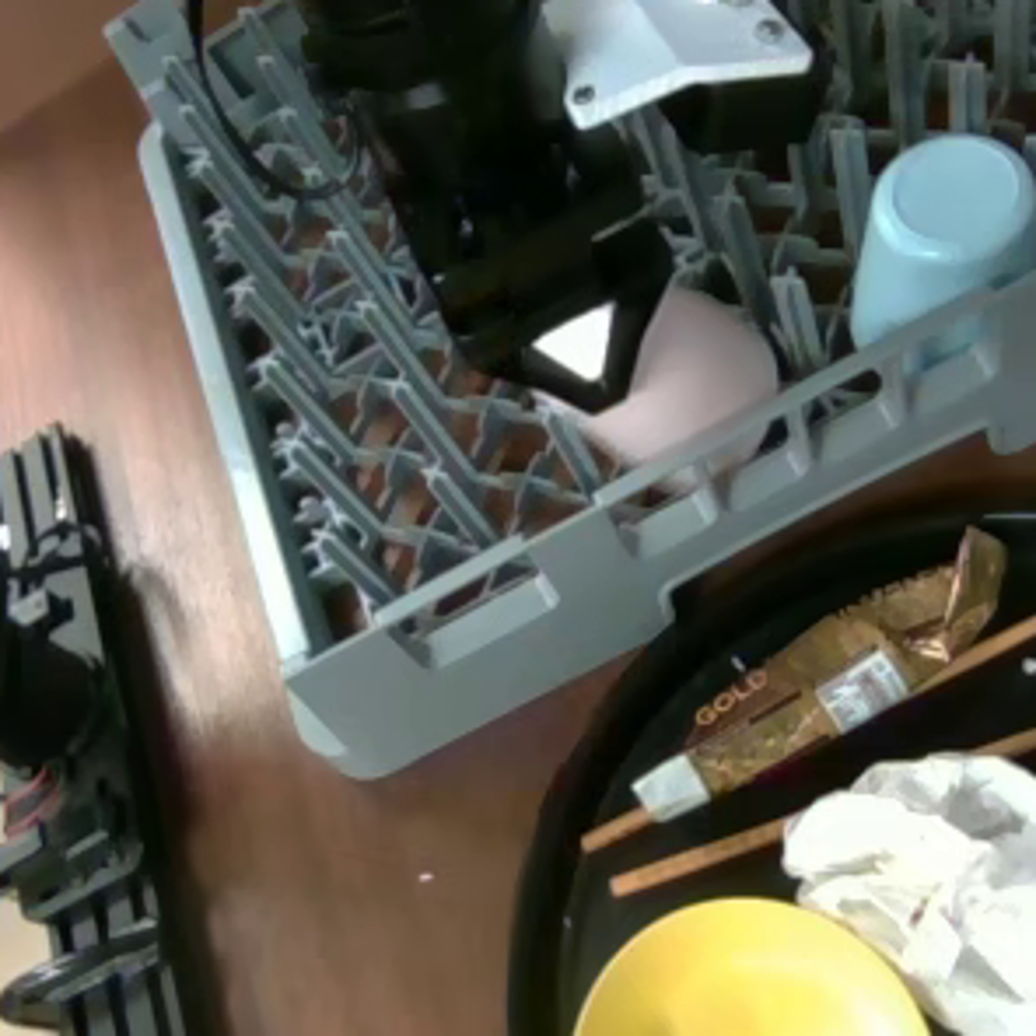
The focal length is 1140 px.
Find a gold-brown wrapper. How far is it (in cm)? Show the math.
Position in the image: (915, 621)
Opposite edges: (693, 759), (1002, 573)
Apparent size = √((1002 - 693)² + (759 - 573)²) = 361 px
True size ≈ 14.0 cm
Depth = focal length × true size / apparent size = 1140 × 14.0 / 361 = 44.2 cm
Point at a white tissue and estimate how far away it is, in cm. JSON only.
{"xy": [939, 862], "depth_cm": 37.0}
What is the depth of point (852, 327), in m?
0.493
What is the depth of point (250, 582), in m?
0.596
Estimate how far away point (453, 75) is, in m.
0.285
